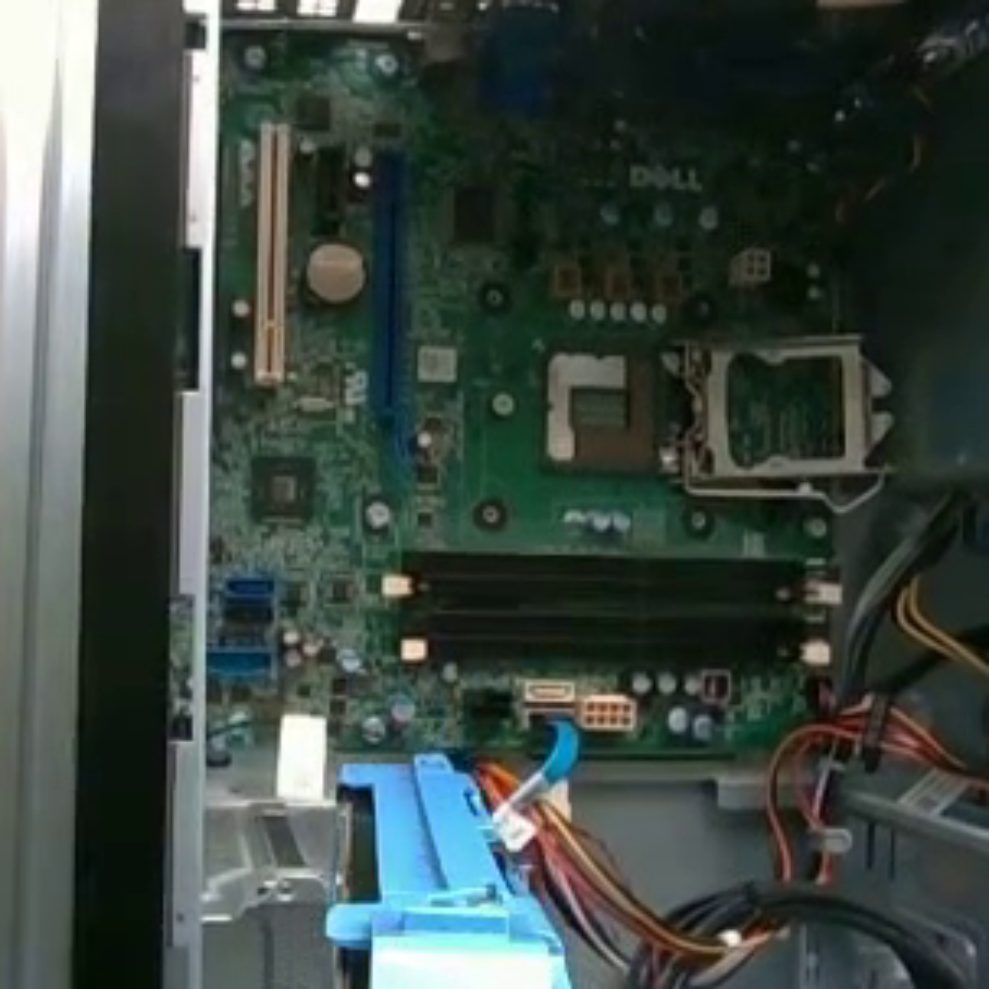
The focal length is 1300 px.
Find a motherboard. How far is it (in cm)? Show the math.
Location: (546, 422)
Opposite edges: (539, 731), (556, 114)
Apparent size = √((556 - 539)² + (731 - 114)²) = 617 px
True size ≈ 21.3 cm
Depth = focal length × true size / apparent size = 1300 × 21.3 / 617 = 44.9 cm
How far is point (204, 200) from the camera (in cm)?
28.4
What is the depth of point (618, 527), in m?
0.45
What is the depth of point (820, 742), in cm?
44.9
